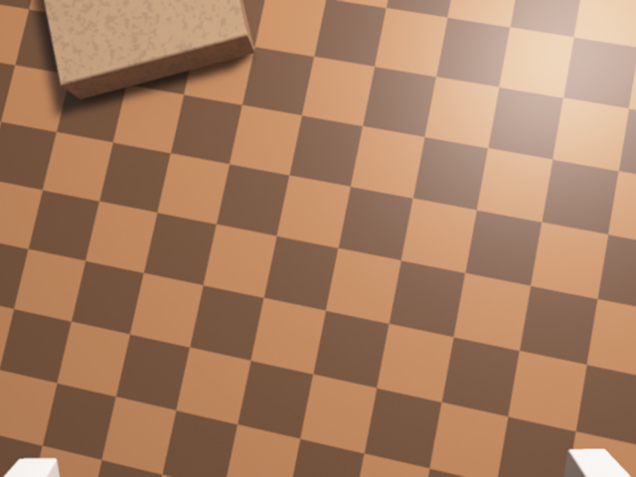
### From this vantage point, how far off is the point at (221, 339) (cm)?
36.7

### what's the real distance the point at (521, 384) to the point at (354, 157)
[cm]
16.8

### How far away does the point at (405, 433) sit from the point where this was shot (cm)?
35.4

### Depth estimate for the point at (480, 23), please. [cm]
37.4

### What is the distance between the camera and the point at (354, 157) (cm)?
37.2

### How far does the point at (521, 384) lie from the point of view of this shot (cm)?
35.2

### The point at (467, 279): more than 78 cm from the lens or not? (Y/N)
N

